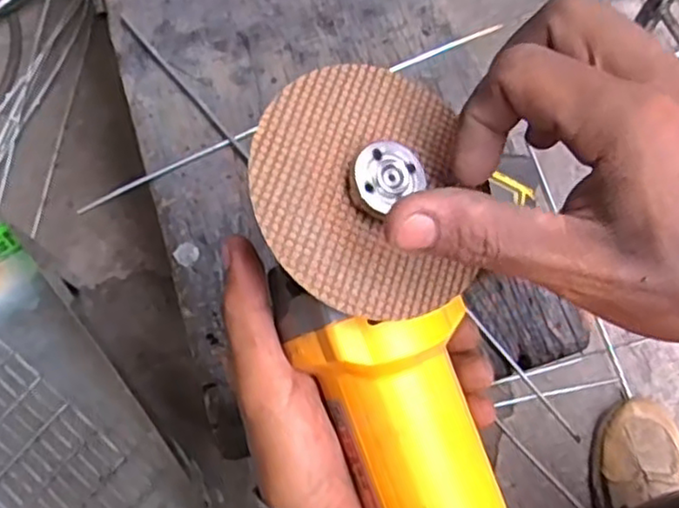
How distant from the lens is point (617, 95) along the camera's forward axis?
0.204 m

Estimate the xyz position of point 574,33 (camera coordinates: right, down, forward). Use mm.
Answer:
(79, -74, 229)

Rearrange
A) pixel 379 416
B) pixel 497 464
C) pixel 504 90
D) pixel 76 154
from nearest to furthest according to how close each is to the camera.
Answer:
1. pixel 504 90
2. pixel 379 416
3. pixel 497 464
4. pixel 76 154

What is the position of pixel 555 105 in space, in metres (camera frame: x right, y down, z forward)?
(0.067, -0.046, 0.211)

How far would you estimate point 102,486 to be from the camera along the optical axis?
2.012 feet

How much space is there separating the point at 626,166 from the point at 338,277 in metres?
0.101

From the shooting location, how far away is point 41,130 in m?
0.909

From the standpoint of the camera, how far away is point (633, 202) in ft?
0.662

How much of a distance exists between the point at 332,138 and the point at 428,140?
1.65 inches

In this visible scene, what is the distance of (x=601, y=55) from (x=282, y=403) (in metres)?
0.171

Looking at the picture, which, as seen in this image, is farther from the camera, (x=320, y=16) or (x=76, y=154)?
(x=76, y=154)

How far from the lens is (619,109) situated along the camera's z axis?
20.1 cm

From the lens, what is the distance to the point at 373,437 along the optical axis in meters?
0.271

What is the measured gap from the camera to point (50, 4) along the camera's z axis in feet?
3.120

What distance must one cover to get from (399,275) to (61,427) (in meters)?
0.492

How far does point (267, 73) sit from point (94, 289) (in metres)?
0.478

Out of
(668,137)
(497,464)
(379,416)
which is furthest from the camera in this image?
(497,464)

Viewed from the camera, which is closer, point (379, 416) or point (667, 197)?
point (667, 197)

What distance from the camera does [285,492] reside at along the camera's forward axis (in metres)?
0.267

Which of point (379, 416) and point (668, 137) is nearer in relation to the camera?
point (668, 137)

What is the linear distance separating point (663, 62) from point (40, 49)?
2.996ft

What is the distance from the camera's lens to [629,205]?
20.3 centimetres

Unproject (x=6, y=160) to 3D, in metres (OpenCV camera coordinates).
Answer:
(-0.434, -0.122, 0.892)
